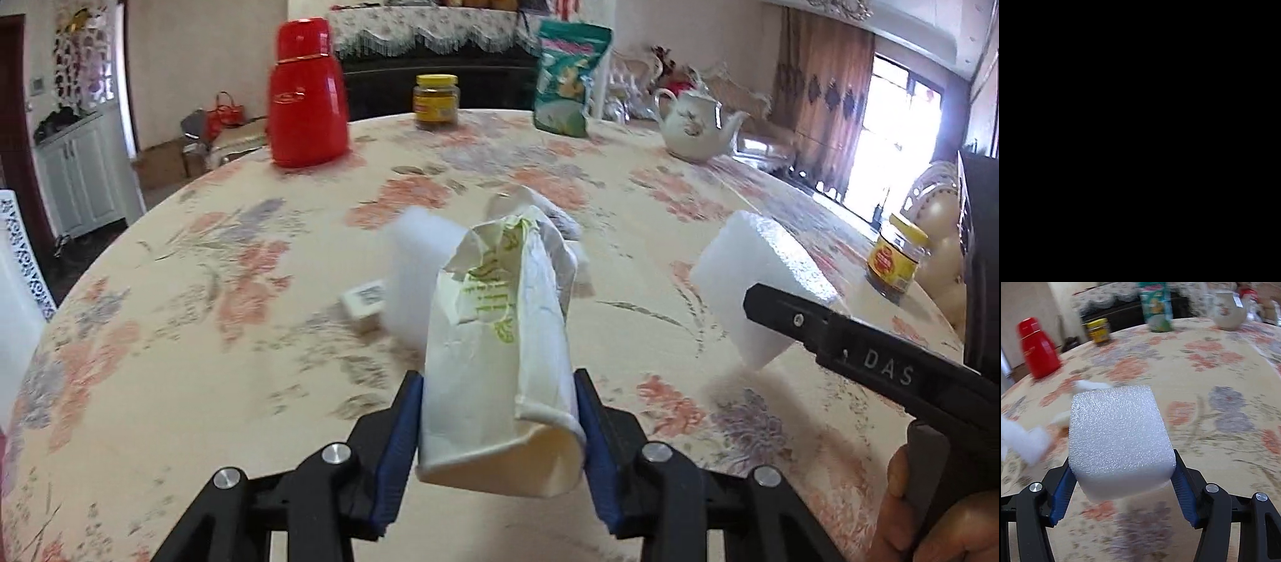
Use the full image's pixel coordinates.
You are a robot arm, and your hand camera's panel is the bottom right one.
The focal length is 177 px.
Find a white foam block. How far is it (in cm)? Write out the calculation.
Pixel: (1120, 433)
Endpoints: (1068, 453), (1165, 429)
Apparent size = √((1165 − 1068)² + (453 − 429)²) = 100 px
Real size ≈ 5.8 cm
Depth = focal length × real size / apparent size = 177 × 5.8 / 100 = 10.3 cm
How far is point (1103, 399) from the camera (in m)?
0.120
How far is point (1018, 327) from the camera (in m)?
0.521
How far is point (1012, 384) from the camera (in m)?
3.006
